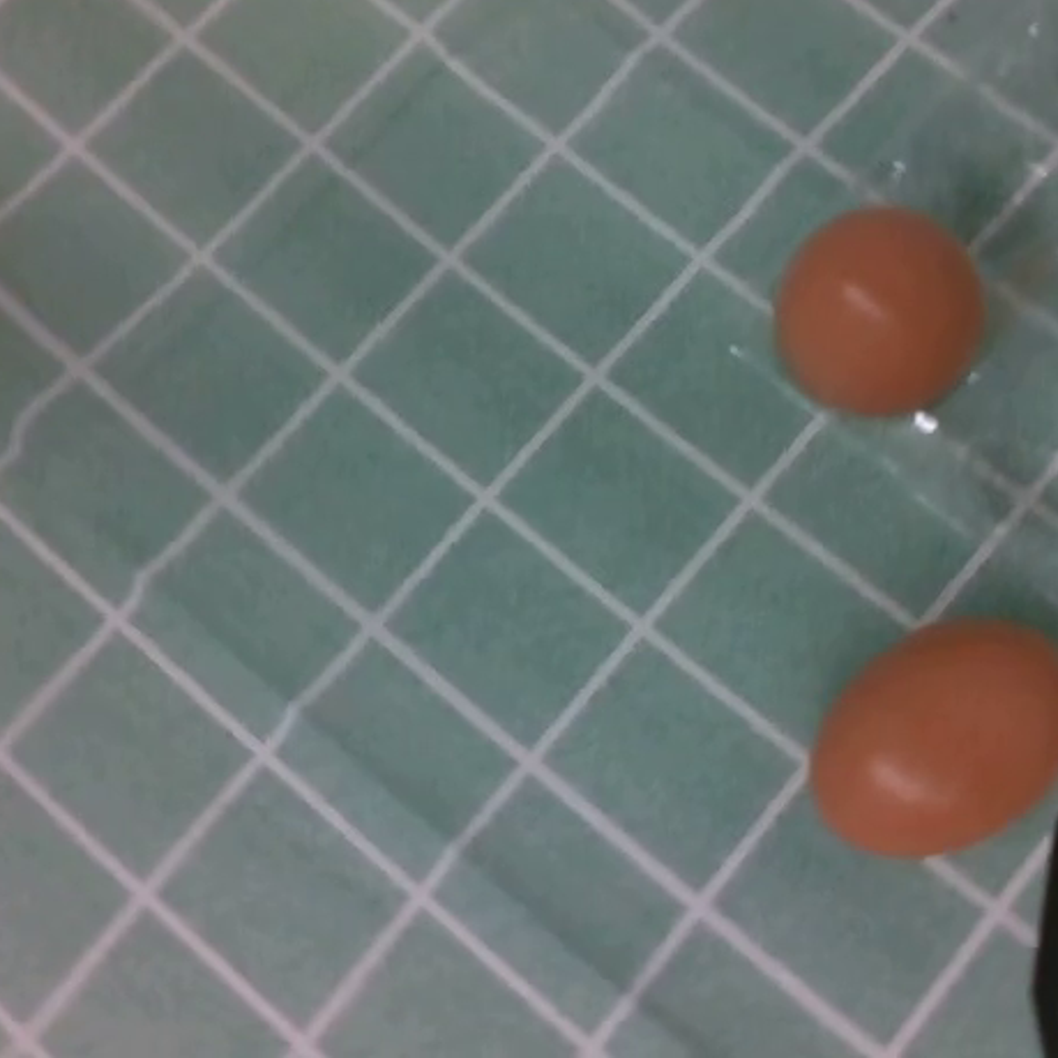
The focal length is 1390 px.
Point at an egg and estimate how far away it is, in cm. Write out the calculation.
Location: (941, 745)
Opposite edges: (884, 652), (1005, 827)
Span in the image = sqrt((1005 - 884)^2 + (827 - 652)^2) = 213 px
True span: about 4.1 cm
Distance = focal length * true span / span in the image = 1390 * 4.1 / 213 = 26.8 cm
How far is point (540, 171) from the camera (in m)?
0.352
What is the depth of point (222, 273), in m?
0.349
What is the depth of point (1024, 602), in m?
0.313
